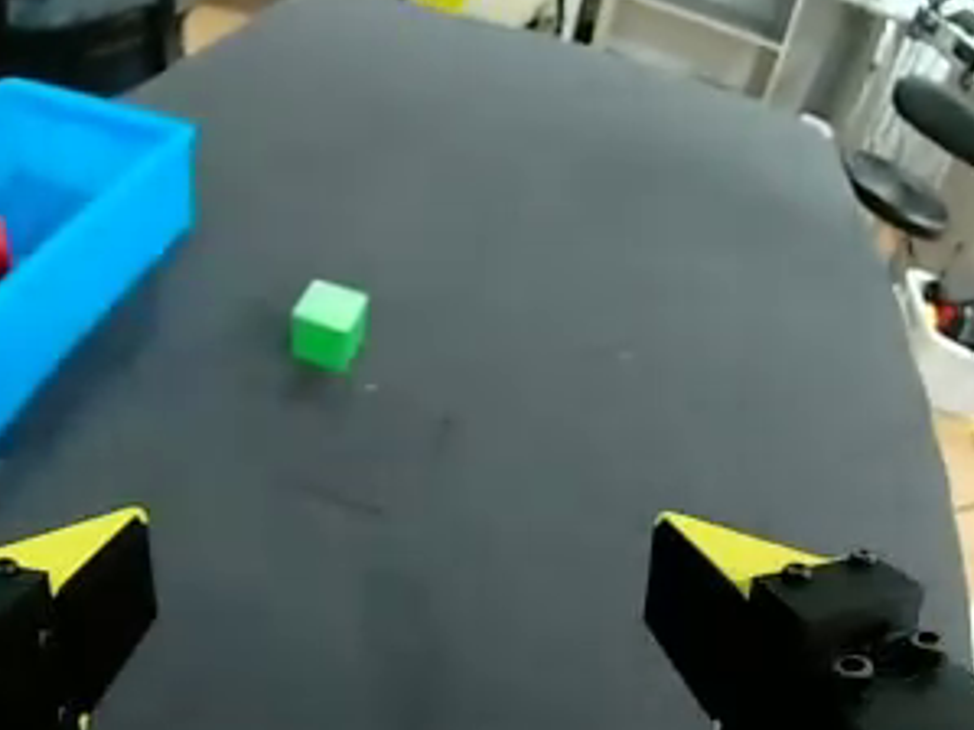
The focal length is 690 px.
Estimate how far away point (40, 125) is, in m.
0.413
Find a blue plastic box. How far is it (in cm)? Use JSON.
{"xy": [86, 180], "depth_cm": 42.6}
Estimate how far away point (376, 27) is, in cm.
75.5
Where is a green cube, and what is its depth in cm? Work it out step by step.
Location: (330, 311)
Edge pixels: (322, 365), (335, 285)
Size in the image = sqrt((335 - 322)^2 + (365 - 285)^2) = 81 px
Real size: about 4.2 cm
Distance = focal length * real size / size in the image = 690 * 4.2 / 81 = 35.8 cm
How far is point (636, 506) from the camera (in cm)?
30.5
